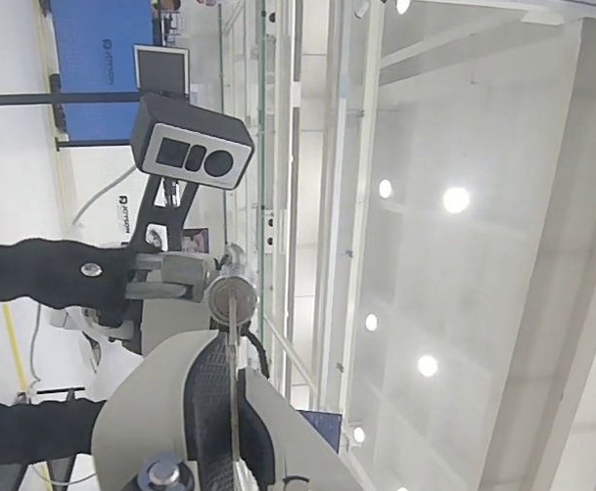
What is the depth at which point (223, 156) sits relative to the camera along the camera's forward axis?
0.977 ft

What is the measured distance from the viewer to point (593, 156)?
4.43 m

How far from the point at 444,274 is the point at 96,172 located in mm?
3481

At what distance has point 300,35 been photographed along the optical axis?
18.611 feet

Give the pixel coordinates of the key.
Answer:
(232,335)

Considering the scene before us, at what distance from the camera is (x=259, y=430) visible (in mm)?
102

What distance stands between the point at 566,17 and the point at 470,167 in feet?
4.26

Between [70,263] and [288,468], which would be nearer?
[288,468]

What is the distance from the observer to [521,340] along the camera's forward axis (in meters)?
4.47

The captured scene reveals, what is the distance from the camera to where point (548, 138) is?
4408 millimetres

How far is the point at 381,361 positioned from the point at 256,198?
8.318 feet

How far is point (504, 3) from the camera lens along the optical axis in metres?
4.21

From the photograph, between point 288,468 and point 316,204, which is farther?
point 316,204

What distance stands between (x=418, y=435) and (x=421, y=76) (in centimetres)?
374.8

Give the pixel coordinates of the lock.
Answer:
(232, 290)

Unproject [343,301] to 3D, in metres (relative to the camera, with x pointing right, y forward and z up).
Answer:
(0.529, 5.458, -0.635)

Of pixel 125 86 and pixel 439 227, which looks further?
pixel 439 227

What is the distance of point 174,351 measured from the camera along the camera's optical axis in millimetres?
100

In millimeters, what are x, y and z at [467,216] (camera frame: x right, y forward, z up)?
(1602, 4886, 251)
